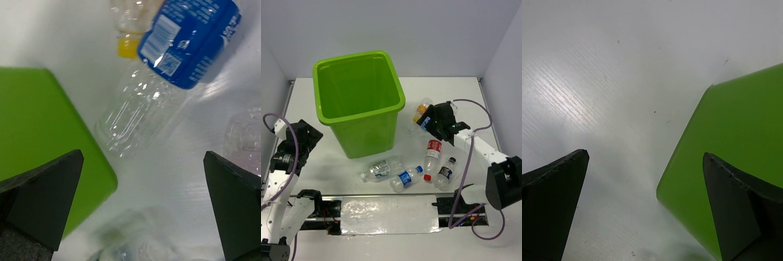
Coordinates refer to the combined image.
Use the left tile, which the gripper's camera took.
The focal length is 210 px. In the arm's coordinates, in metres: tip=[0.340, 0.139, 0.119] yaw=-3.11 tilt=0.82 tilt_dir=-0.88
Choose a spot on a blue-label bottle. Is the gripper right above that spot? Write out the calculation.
Blue-label bottle: at (189, 38)
Going straight down, the gripper lands at: (196, 127)
Gap right in the image ≈ 0.015 m (as if seen from straight overhead; perspective puts the point's pixel left of the landing spot)
Gap up in the image ≈ 0.081 m
Image right, in the arm's axes = (cos(yaw), sin(yaw)) = (cos(-3.11), sin(-3.11)) = (-1.000, -0.032)
Image up, in the arm's axes = (-sin(yaw), cos(yaw)) = (0.032, -1.000)
Move = gap right · image right + gap up · image up = 0.015 · (-1.000, -0.032) + 0.081 · (0.032, -1.000) = (-0.012, -0.081) m
Target = tip + move = (0.340, 0.139) + (-0.012, -0.081) = (0.328, 0.058) m
Length of the move = √((-0.012)² + (-0.081)²) = 0.082 m
Lined up (within 0.02 m)? 0.082 ≥ 0.02, so no
